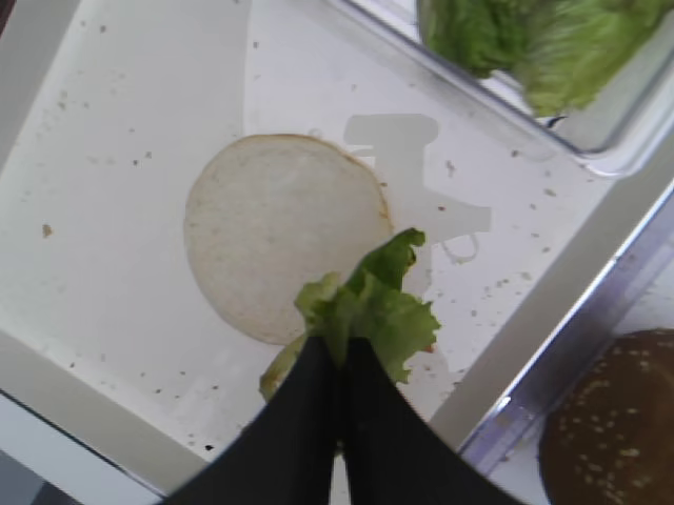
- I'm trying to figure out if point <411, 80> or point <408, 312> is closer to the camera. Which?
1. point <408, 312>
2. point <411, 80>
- 1.
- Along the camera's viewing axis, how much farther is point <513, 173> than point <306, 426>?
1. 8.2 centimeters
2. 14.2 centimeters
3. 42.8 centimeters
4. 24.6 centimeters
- 2.
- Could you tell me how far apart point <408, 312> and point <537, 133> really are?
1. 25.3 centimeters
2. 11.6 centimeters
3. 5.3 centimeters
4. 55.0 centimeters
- 2.
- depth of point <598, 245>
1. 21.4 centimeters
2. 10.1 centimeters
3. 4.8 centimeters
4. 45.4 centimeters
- 1.
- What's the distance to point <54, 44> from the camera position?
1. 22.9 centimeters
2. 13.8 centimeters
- 1.
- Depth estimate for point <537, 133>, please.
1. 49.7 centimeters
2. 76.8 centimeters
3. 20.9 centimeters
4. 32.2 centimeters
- 3.
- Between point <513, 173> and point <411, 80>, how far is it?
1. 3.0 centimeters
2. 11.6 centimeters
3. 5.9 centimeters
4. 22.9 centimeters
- 3.
